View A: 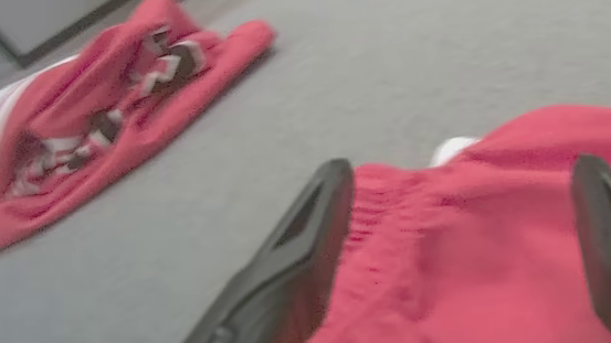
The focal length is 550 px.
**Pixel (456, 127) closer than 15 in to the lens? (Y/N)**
Y

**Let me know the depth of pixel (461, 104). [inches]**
9.6 in

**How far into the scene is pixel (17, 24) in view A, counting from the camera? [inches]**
79.3 in

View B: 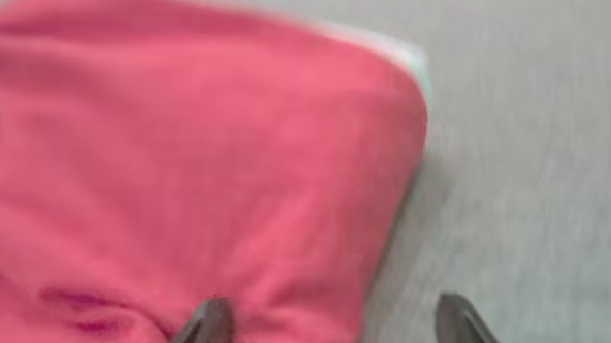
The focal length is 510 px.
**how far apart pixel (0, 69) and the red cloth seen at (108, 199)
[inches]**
1.8 in

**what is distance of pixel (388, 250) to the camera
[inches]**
5.0 in

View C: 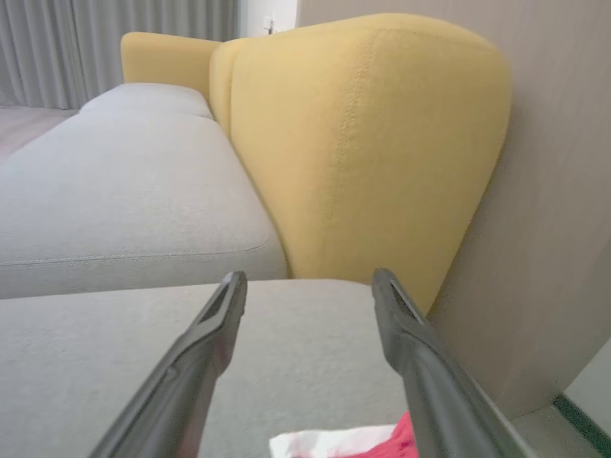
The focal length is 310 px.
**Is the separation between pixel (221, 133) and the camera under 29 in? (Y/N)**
N

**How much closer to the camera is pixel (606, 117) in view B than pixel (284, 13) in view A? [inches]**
11.7 in

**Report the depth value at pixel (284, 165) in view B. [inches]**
4.3 in

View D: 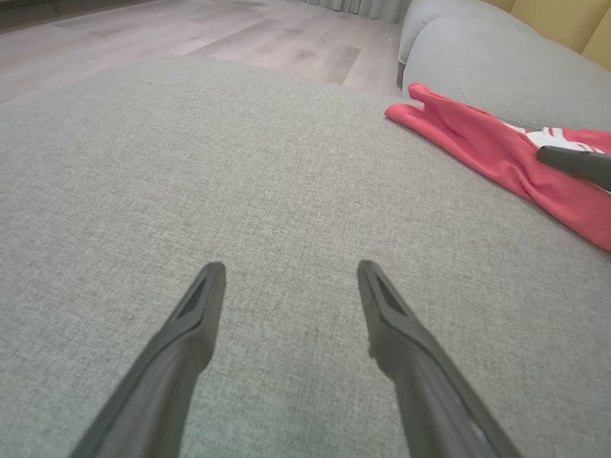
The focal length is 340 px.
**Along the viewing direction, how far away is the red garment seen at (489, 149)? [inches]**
9.9 in

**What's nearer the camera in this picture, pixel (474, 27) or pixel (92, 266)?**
pixel (92, 266)

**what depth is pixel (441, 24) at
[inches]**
46.9 in

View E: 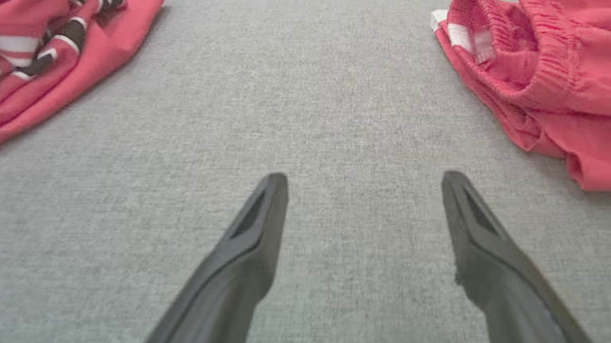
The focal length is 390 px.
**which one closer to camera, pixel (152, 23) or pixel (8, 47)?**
pixel (8, 47)

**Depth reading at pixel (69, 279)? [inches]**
5.9 in

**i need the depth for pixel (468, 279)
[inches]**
3.2 in

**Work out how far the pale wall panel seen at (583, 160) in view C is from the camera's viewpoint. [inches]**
16.6 in

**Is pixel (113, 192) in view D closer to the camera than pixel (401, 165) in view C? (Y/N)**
Y

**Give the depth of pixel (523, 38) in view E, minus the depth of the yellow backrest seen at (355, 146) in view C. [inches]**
-9.4 in

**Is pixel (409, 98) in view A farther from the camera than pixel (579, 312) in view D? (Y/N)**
Y

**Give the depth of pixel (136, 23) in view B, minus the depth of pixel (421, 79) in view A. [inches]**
-5.6 in

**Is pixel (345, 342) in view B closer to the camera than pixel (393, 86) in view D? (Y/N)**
Y

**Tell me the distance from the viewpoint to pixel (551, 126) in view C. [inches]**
18.2 in

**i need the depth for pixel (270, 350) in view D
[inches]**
5.3 in

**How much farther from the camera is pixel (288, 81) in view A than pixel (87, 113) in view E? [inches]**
5.2 in

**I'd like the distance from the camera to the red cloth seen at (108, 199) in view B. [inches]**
4.4 in

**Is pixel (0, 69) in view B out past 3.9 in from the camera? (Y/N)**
Y

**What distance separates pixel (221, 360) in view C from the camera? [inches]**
3.2 in

